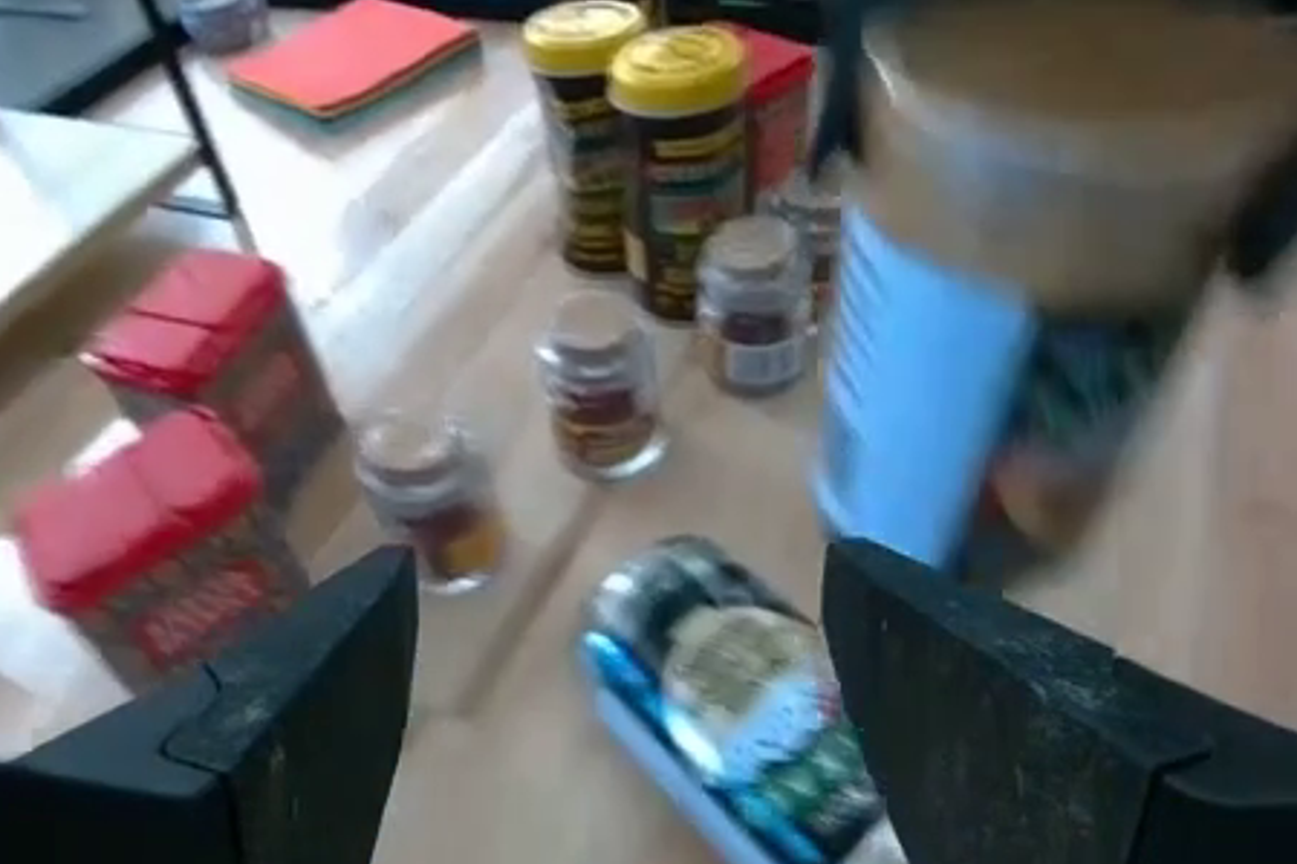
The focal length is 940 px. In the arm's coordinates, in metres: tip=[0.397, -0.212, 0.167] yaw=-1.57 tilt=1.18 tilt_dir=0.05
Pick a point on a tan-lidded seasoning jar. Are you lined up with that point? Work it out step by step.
Tan-lidded seasoning jar: at (596, 362)
Spot straight below the gripper: below the picture
Offset right in the picture ≈ 0.001 m
Offset up in the picture ≈ 0.174 m
Picture right, in the arm's axes = (cos(yaw), sin(yaw)) = (cos(-1.57), sin(-1.57)) = (0.001, -1.000)
Picture up, in the arm's axes = (-sin(yaw), cos(yaw)) = (1.000, 0.001)
Move = offset right × picture right + offset up × picture up = 0.001 × (0.001, -1.000) + 0.174 × (1.000, 0.001) = (0.174, -0.001) m
Goal = tip + move = (0.397, -0.212) + (0.174, -0.001) = (0.571, -0.213) m
Length of the move = √(0.174² + (-0.001)²) = 0.174 m
Lined up (within 0.02 m)? 0.174 ≥ 0.02, so no
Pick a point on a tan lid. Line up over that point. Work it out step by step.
Tan lid: at (1084, 108)
Spot straight below the gripper: below the picture
Offset right in the picture ≈ 0.073 m
Offset up in the picture ≈ 0.059 m
Picture right, in the arm's axes = (cos(yaw), sin(yaw)) = (cos(-1.57), sin(-1.57)) = (0.001, -1.000)
Picture up, in the arm's axes = (-sin(yaw), cos(yaw)) = (1.000, 0.001)
Move = offset right × picture right + offset up × picture up = 0.073 × (0.001, -1.000) + 0.059 × (1.000, 0.001) = (0.059, -0.073) m
Goal = tip + move = (0.397, -0.212) + (0.059, -0.073) = (0.456, -0.285) m
Length of the move = √(0.059² + (-0.073)²) = 0.094 m
Lined up to begin with (within 0.02 m)? 0.094 ≥ 0.02, so no
